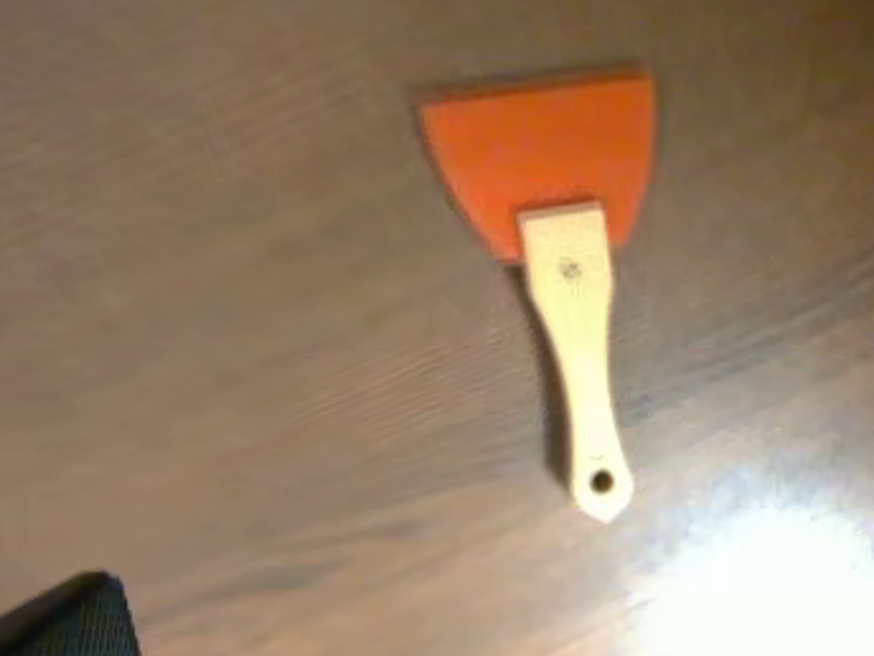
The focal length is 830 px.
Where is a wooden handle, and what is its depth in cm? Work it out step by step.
Pixel: (562, 230)
Edge pixels: (560, 206), (599, 519)
Size in pixels = √((599 − 560)² + (519 − 206)²) = 315 px
True size ≈ 13.0 cm
Depth = focal length × true size / size in pixels = 830 × 13.0 / 315 = 34.3 cm
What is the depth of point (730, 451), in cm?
36.6
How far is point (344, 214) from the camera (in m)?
0.339
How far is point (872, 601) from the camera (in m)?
0.379
